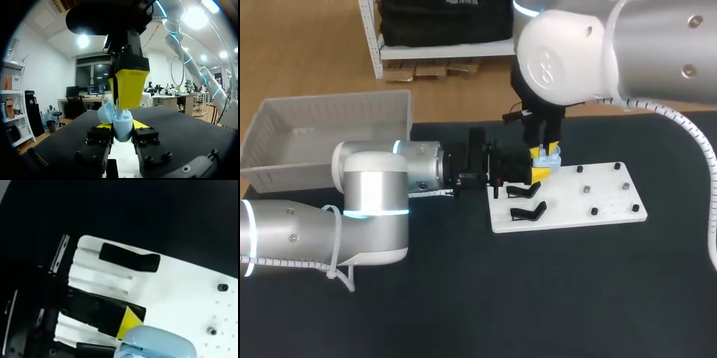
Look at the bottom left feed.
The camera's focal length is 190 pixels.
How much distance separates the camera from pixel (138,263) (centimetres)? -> roughly 22.3 cm
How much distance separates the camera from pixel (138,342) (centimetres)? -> roughly 10.5 cm
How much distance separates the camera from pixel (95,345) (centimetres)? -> roughly 22.0 cm
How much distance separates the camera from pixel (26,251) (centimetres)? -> roughly 25.7 cm
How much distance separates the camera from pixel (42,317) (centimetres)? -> roughly 13.8 cm
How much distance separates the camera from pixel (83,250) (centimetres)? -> roughly 24.6 cm
